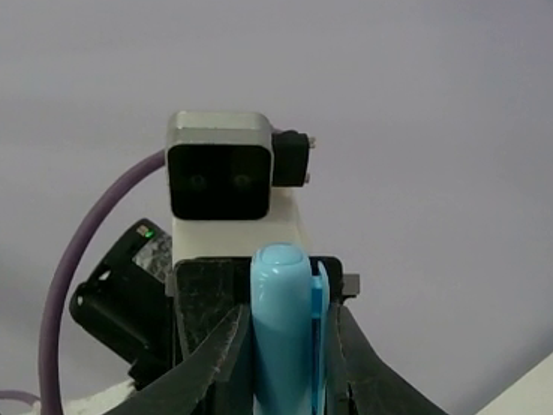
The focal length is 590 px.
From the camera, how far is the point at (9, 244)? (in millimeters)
658 mm.
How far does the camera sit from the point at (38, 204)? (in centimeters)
Around 65.2 cm.
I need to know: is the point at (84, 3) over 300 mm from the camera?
yes
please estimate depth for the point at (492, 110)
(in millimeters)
Roughly 665 mm.
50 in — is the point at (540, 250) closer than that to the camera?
yes
